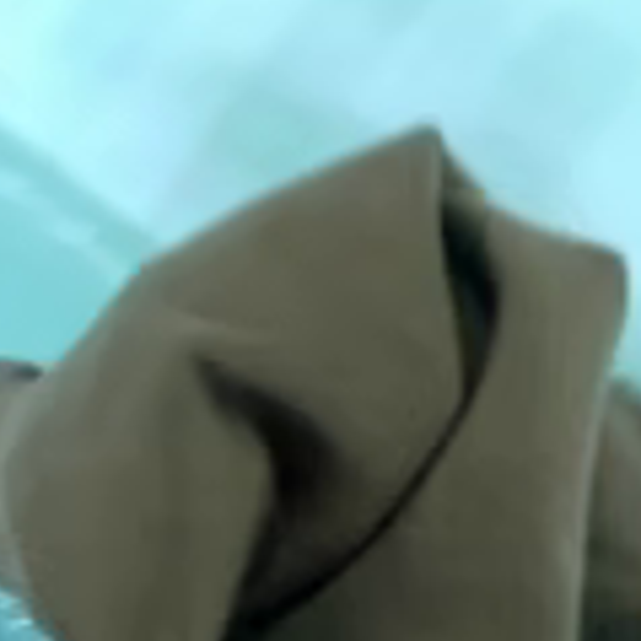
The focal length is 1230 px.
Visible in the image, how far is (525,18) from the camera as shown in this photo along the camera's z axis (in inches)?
18.22

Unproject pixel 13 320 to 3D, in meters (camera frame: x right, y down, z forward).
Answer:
(-0.118, -0.001, 0.468)

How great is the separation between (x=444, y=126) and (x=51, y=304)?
0.519ft

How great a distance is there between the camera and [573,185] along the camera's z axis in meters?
0.442

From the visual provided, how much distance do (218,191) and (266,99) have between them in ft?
0.127

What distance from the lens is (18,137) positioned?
0.488 metres

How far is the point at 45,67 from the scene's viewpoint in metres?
0.493

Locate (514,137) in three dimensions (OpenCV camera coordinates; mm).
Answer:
(66, -63, 451)

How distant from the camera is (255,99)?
0.472 m

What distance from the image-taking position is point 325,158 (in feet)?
1.510

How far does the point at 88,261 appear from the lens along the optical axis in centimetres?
46.8

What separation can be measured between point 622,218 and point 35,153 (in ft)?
0.721

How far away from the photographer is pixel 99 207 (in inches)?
18.62

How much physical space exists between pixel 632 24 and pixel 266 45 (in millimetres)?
128

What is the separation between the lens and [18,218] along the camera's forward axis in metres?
0.478

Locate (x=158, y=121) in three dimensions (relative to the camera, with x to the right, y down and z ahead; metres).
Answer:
(-0.062, -0.077, 0.478)

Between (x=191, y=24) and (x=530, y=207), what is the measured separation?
15.0 centimetres

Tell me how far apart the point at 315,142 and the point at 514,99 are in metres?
0.071
